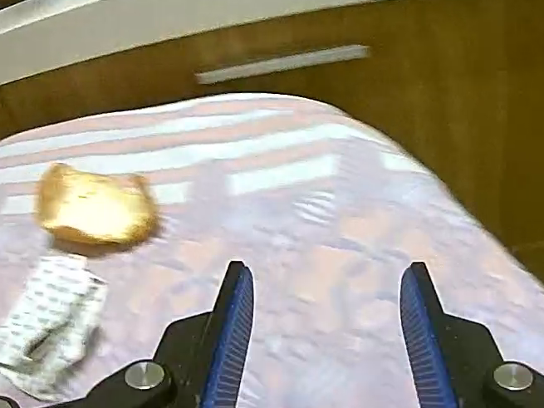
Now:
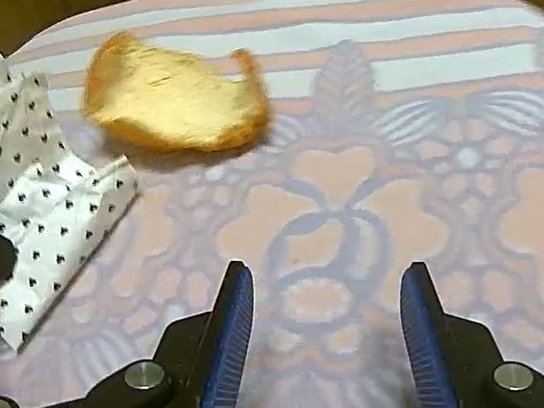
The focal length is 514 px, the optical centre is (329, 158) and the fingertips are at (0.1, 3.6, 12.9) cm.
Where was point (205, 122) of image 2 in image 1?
[117, 223]
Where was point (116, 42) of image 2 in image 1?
[56, 169]
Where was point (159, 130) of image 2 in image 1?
[88, 231]
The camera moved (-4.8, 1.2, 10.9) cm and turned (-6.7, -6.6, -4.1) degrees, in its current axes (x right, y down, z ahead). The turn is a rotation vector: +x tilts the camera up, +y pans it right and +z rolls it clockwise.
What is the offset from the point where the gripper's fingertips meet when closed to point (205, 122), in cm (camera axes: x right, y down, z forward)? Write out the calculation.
Same point in image 1: (117, 223)
Lens distortion: too large to triangulate
Depth by eye ≈ 21.1 cm
Right of the camera ≈ -5.2 cm
Down from the camera ≈ -1.6 cm
From the fingertips = (right, down, depth) − fingertips = (-5.2, -1.6, 21.1) − (0.1, 3.6, 12.9) = (-5.3, -5.2, 8.2) cm
Between the fingers? no
